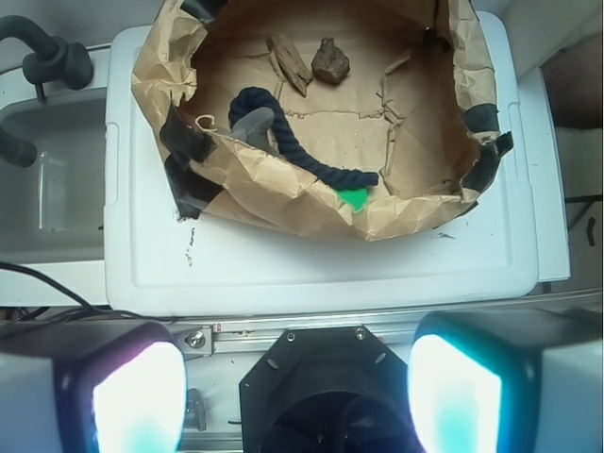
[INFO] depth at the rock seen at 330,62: 28.3 cm
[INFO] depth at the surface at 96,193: 30.5 cm
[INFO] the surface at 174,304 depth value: 28.8 cm
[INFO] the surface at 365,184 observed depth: 27.5 cm
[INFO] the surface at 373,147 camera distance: 29.7 cm
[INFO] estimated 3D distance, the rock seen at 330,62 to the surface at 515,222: 23.2 cm
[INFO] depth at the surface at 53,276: 29.7 cm
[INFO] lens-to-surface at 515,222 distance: 28.7 cm
